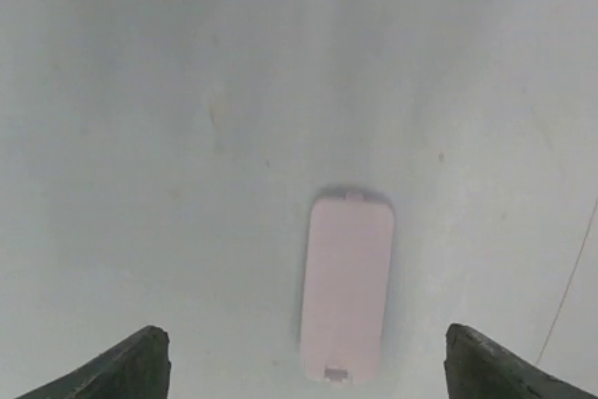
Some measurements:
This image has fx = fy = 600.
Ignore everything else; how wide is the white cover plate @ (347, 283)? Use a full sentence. The span of the white cover plate @ (347, 283) from edge to edge is 2.8 cm.
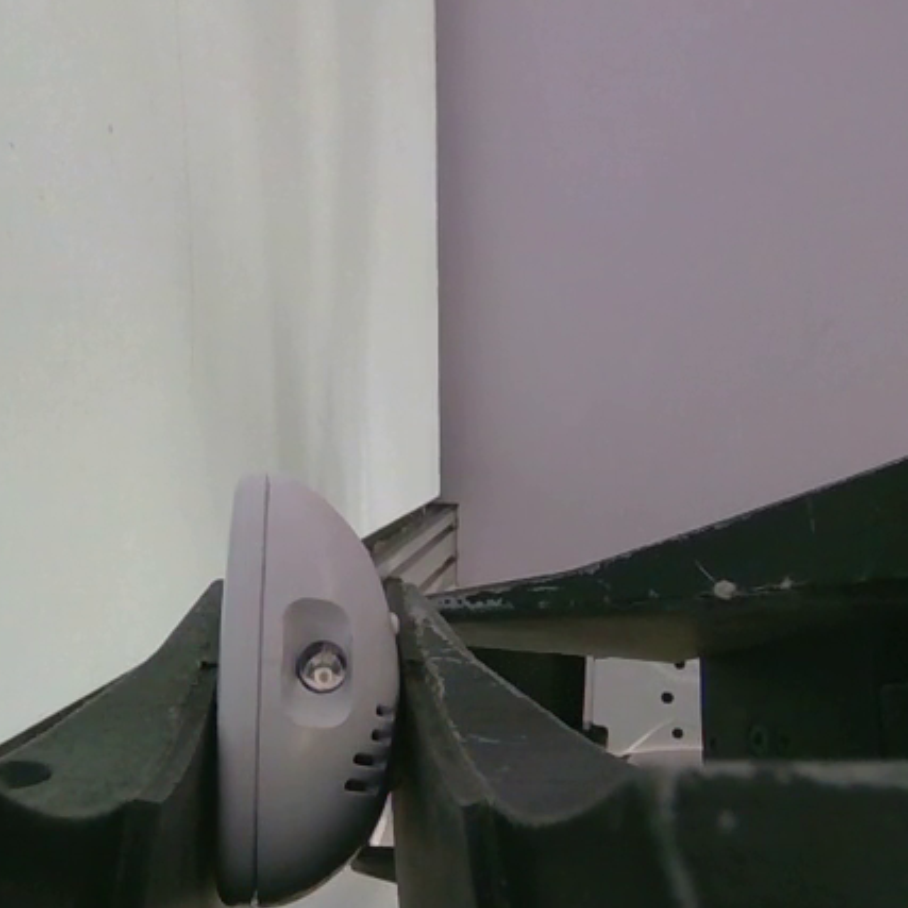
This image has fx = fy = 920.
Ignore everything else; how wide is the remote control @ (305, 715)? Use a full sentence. The span of the remote control @ (305, 715) from edge to edge is 2.0 cm.
